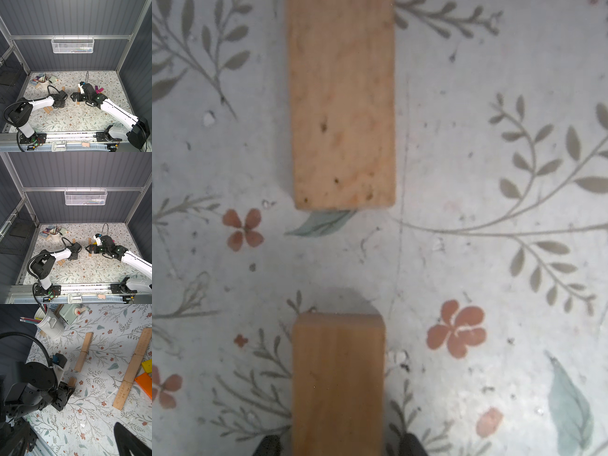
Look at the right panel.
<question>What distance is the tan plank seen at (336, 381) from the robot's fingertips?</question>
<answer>It measures 3 centimetres.</answer>
